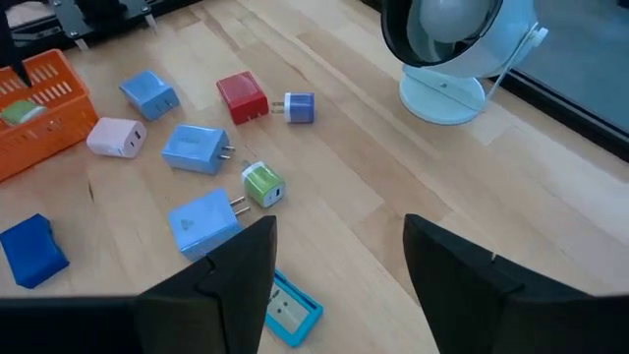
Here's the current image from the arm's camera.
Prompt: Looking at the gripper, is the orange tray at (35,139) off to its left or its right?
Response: left

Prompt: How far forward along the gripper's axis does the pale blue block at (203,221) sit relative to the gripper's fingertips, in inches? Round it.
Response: 6 inches

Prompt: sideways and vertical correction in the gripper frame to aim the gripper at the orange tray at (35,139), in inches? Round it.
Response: 12 inches to the left / 1 inch down

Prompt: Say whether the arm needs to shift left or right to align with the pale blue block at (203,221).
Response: left

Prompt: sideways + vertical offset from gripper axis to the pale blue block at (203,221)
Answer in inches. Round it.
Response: 4 inches to the left / 3 inches down

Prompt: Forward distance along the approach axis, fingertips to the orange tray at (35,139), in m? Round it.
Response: 0.23 metres

